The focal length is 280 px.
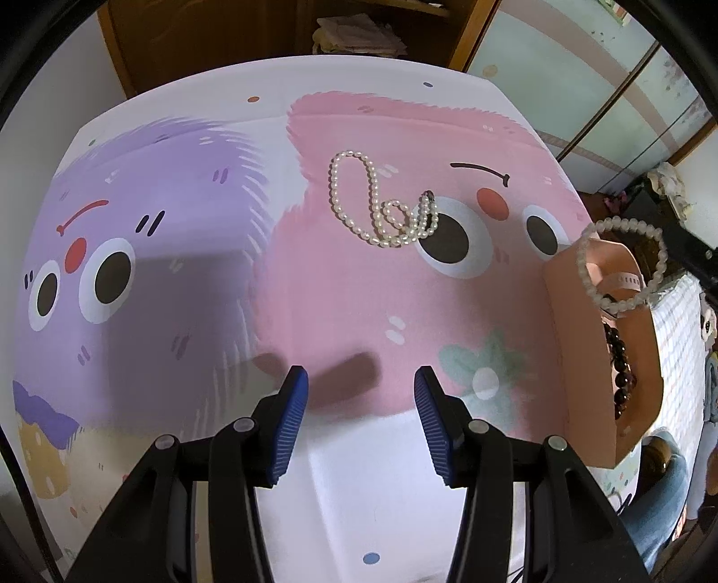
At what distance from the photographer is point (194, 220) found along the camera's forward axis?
16.2 centimetres

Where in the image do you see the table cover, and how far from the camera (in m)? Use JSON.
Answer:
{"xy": [179, 290], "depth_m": 0.148}

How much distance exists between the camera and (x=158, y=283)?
0.146 meters

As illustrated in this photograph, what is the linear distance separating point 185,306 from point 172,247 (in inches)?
1.82

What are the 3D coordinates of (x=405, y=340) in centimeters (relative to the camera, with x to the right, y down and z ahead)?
(2.8, 2.1, 16.0)

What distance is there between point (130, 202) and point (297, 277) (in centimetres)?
16.7

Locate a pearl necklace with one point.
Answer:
(374, 199)

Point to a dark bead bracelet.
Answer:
(622, 368)

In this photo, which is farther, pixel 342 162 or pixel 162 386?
pixel 342 162

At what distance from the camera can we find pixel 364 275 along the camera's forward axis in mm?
168

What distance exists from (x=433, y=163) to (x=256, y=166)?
144 mm

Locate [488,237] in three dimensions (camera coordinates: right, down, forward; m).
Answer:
(0.102, -0.052, 0.193)

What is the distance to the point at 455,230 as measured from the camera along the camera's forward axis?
0.189m

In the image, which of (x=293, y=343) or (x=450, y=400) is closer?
(x=450, y=400)

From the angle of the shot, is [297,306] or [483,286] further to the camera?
[483,286]

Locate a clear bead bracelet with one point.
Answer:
(624, 265)

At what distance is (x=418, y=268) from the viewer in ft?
0.573

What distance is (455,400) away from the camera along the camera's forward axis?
0.091 m

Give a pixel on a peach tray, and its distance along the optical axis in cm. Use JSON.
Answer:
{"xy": [578, 358], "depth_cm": 15.4}

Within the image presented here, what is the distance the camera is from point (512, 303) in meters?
0.179

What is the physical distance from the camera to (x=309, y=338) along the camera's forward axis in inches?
5.98
